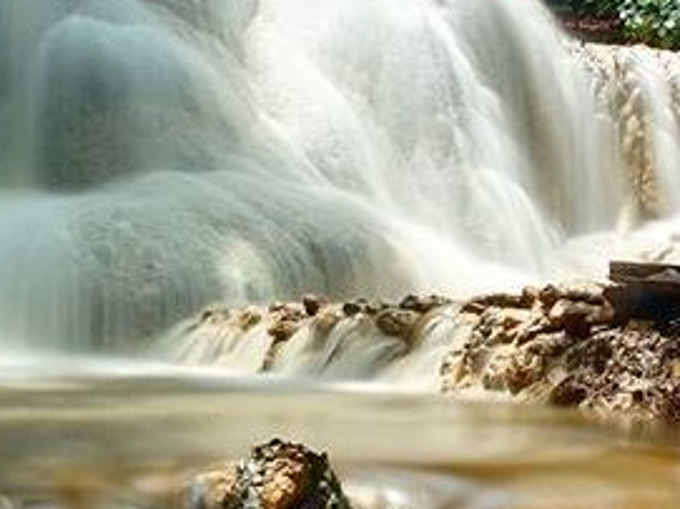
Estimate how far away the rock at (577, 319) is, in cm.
698.4
